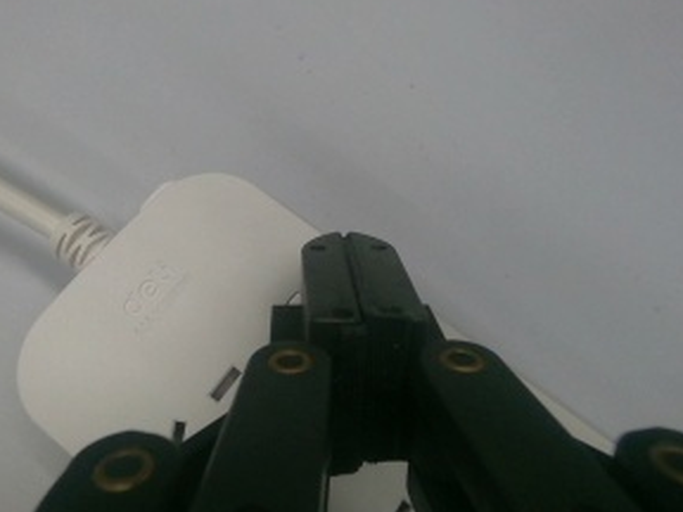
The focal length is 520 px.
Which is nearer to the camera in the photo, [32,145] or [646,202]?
[32,145]

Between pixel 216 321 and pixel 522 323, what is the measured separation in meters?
0.089

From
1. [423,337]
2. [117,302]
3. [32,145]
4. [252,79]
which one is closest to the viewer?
[423,337]

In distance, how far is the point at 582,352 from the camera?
152mm

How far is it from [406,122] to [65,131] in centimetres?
10.6

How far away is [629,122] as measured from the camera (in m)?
0.182

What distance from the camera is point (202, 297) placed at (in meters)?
0.106

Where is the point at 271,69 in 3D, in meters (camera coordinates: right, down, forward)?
(-0.023, -0.061, 0.166)

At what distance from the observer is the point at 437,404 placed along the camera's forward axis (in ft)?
0.220

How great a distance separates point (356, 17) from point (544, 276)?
10.6 cm

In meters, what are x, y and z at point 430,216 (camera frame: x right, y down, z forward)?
(0.026, -0.012, 0.158)

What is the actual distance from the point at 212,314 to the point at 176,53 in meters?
0.101

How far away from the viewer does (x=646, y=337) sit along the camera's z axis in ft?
0.513

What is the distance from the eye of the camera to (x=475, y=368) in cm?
7.2

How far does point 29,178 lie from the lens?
5.51 inches

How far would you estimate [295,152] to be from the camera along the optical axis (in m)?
0.158

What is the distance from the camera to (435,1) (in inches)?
7.36

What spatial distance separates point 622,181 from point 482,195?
0.155ft

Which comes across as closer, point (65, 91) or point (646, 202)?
point (65, 91)

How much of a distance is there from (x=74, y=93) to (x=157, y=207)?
71 millimetres

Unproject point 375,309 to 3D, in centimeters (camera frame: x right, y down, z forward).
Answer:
(0.5, 0.8, 7.9)

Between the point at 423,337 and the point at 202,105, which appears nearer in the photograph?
the point at 423,337

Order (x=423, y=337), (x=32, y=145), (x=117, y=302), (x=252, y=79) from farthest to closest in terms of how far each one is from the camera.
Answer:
(x=252, y=79), (x=32, y=145), (x=117, y=302), (x=423, y=337)
